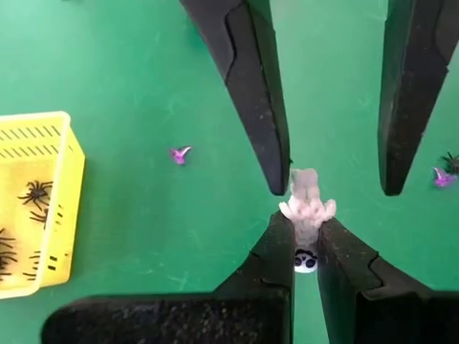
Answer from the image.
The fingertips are 182 millimeters off the work surface.
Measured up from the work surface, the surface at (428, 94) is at 231 millimeters.
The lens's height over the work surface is 290 millimeters.
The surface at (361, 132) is 0 millimeters above the work surface.
